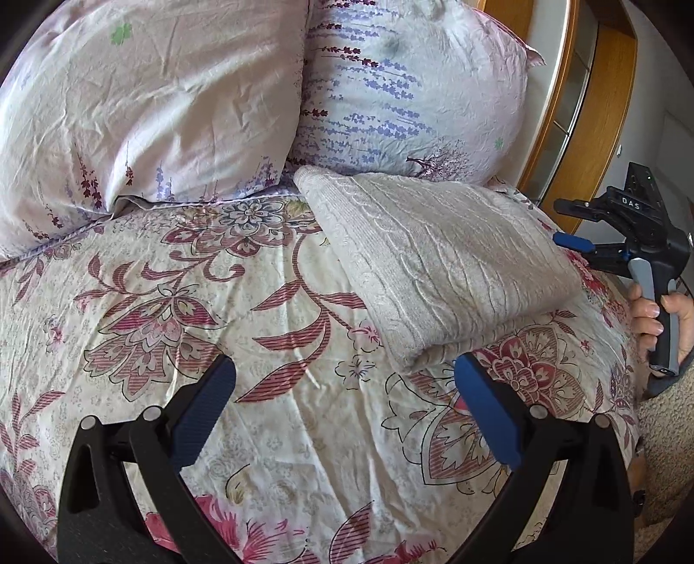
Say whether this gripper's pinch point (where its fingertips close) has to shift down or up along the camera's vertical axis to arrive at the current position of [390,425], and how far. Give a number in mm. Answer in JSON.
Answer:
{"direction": "down", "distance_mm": 45}

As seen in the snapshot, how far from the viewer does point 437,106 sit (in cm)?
27.6

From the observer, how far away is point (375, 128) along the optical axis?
287mm

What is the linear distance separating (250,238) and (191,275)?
0.07 m

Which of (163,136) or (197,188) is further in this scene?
(197,188)

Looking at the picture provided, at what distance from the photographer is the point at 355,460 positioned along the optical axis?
0.365 feet

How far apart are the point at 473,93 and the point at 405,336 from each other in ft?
1.15

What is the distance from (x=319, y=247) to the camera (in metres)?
0.23

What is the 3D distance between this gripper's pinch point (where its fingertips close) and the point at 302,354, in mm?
37

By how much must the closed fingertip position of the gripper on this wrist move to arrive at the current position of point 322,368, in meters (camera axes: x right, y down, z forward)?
(-0.013, 0.015, 0.019)

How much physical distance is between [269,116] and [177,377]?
9.42 inches

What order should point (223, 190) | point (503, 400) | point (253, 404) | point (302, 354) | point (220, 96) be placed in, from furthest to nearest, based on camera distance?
point (223, 190), point (220, 96), point (302, 354), point (253, 404), point (503, 400)

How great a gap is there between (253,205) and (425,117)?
240 mm

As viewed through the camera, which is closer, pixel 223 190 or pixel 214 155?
pixel 214 155

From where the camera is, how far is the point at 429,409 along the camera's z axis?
0.14 meters

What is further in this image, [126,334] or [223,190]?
[223,190]

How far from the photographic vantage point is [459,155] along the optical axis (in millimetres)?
343

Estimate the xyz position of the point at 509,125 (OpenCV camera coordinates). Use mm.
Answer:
(272, -262, 322)

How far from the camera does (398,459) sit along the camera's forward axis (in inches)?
4.60

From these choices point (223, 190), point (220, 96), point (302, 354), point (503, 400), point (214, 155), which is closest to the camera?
point (503, 400)

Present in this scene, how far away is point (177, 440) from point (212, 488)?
0.06m

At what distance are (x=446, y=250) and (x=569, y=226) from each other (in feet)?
5.42

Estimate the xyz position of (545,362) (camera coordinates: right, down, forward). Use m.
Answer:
(0.177, 0.071, 0.180)

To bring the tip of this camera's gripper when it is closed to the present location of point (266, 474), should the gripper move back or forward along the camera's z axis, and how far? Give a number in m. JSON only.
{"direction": "back", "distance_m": 0.034}

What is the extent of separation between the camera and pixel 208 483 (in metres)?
0.09

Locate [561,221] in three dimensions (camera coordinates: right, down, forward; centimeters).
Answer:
(132.7, -38.0, 120.8)

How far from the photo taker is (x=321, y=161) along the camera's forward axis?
0.30 metres
